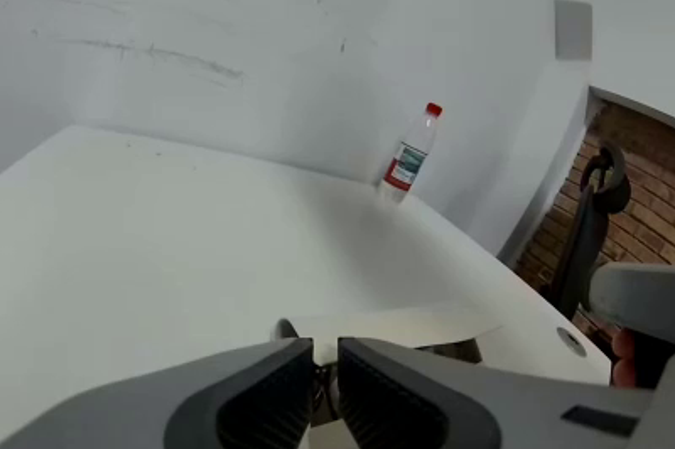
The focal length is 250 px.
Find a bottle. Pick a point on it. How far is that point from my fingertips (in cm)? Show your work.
Where the fingertips would meet: pixel (342, 322), depth ≈ 11.0 cm
Bottle: pixel (404, 167), depth ≈ 52.1 cm
Forward = object depth − fingertip depth = 52.1 − 11.0 = 41.1 cm
Right of the fingertips ≈ 16.0 cm
Down from the fingertips ≈ -13.4 cm
Distance = √(forward² + right² + down²) = √(41.1² + 16.0² + (-13.4)²) = 46.1 cm
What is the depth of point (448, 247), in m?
0.460
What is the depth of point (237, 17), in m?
0.352
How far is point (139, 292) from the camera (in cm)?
15.7
